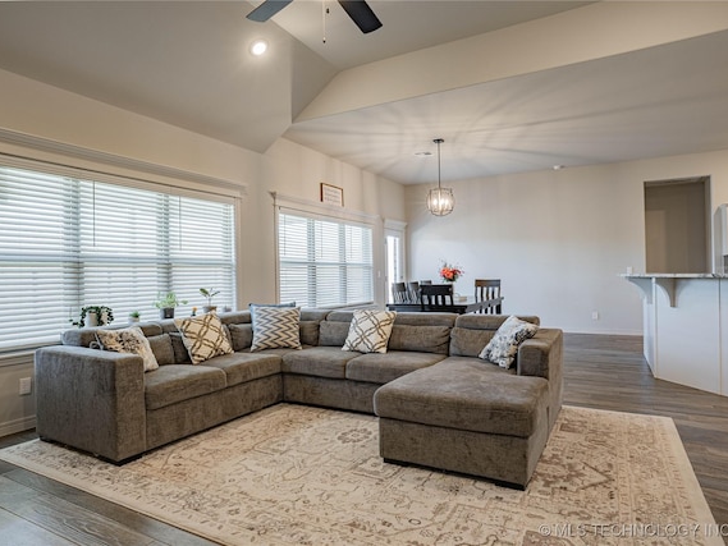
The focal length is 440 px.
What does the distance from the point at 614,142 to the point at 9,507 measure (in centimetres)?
721

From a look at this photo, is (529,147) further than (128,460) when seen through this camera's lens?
Yes

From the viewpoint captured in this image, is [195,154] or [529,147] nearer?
[195,154]

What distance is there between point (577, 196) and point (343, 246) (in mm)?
4113

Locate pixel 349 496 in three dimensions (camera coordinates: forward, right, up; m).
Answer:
(2.24, -0.07, -1.13)

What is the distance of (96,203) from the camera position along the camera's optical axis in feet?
12.7

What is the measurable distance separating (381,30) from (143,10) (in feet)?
6.46

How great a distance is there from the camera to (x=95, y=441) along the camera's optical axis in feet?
8.99

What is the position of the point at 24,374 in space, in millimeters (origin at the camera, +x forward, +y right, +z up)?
(3402, -2607, -777)

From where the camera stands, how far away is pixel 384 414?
2.59 meters

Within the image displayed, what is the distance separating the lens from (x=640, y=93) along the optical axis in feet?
14.6

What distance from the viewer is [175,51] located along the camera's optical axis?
12.2 ft

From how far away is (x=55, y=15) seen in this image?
3028 mm

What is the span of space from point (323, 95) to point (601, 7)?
281cm

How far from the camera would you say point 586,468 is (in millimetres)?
2494

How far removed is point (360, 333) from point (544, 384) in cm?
171

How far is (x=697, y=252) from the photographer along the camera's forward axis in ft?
25.2

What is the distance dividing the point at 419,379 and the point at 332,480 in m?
0.78

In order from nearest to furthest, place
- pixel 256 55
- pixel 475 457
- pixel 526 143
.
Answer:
pixel 475 457
pixel 256 55
pixel 526 143

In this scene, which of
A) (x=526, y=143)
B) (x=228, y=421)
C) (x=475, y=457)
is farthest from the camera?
(x=526, y=143)

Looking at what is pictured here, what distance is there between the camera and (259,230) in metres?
5.49

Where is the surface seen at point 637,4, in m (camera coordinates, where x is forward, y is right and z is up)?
(3.56, 2.20, 2.15)

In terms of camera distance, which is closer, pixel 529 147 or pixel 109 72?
pixel 109 72
